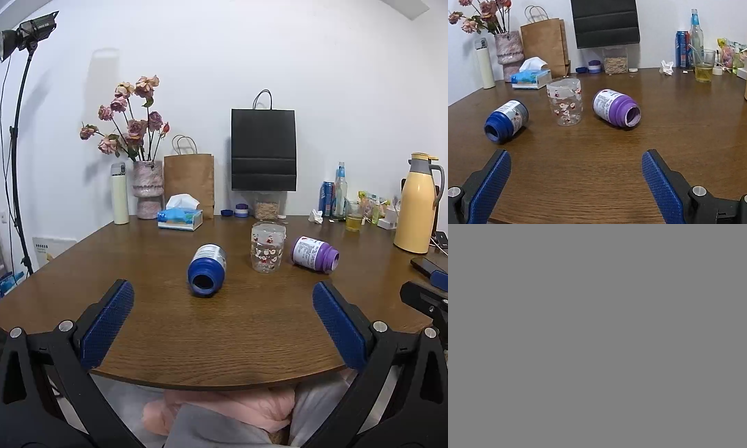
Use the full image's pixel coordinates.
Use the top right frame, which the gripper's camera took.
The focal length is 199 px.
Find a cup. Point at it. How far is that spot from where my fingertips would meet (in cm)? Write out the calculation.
Where the fingertips would meet: at (578, 151), depth ~ 12.9 cm
Cup: at (565, 101), depth ~ 38.8 cm
Forward = object depth - fingertip depth = 38.8 - 12.9 = 25.9 cm
Right of the fingertips ~ -2.3 cm
Down from the fingertips ~ -2.7 cm
Distance = sqrt(forward**2 + right**2 + down**2) = sqrt(25.9**2 + (-2.3)**2 + (-2.7)**2) = 26.1 cm
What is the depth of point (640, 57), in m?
0.842
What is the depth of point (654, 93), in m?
0.537
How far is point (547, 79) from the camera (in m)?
0.761
